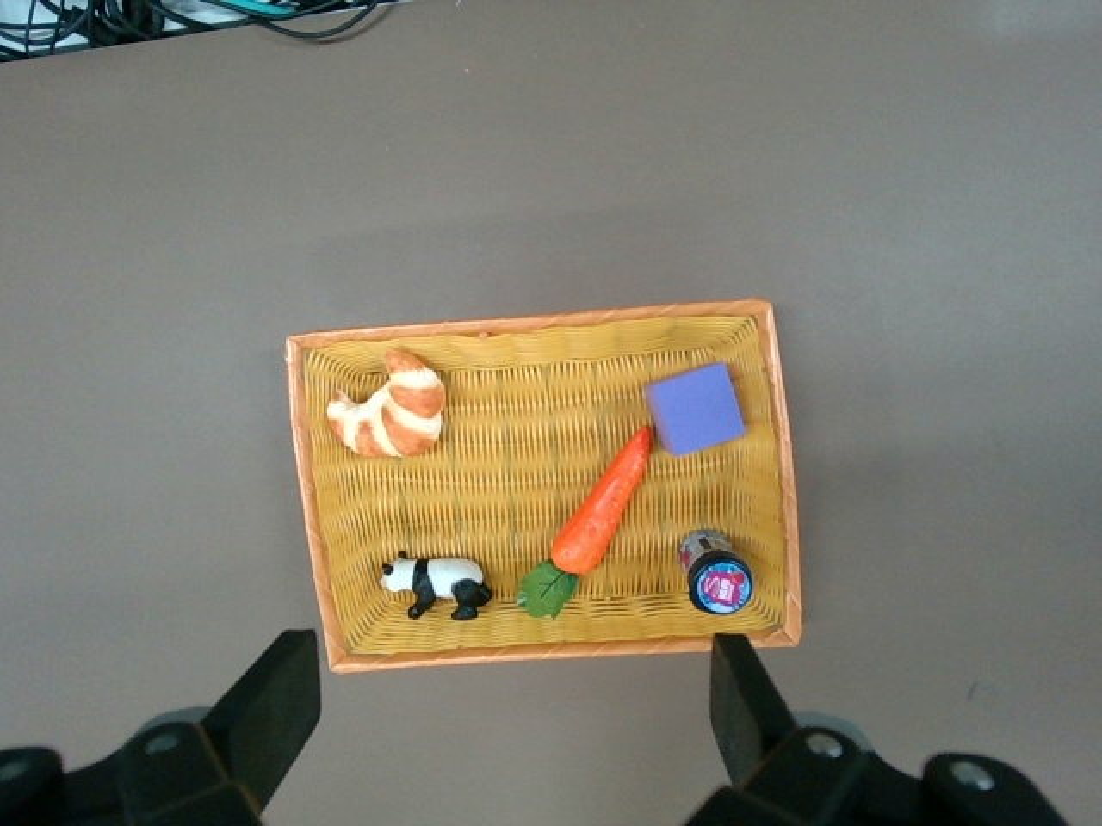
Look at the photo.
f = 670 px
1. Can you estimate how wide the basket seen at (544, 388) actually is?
28.0 centimeters
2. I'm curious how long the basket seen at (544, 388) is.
40.0 centimeters
